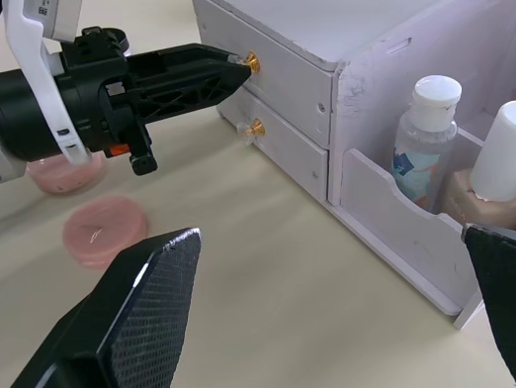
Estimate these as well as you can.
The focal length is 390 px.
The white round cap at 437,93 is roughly 2.2 cm across.
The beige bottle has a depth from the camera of 19.3 cm.
